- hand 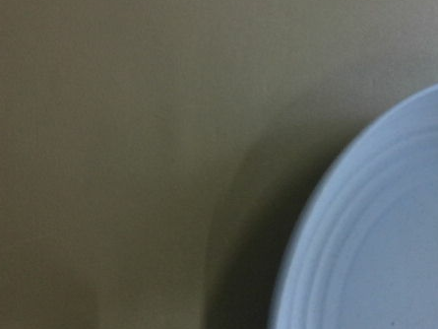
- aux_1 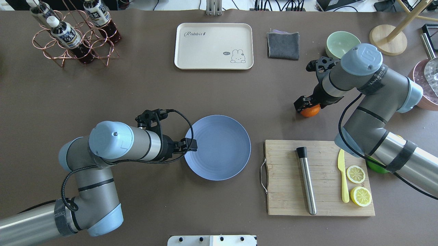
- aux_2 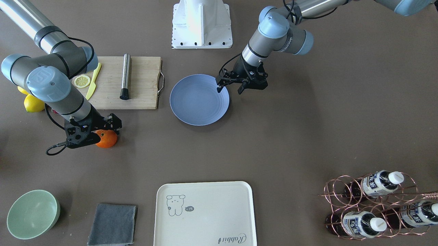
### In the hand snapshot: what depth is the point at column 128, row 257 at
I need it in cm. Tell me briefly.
About 16.7 cm from the camera.

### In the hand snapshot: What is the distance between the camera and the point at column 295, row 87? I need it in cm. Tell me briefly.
Around 19.2 cm.

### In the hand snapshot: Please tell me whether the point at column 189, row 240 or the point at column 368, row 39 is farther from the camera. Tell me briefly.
The point at column 368, row 39 is further.

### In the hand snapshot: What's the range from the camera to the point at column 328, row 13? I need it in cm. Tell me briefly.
Looks like 19.9 cm.

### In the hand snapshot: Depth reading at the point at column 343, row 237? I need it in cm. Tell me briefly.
The point at column 343, row 237 sits about 18.9 cm away.

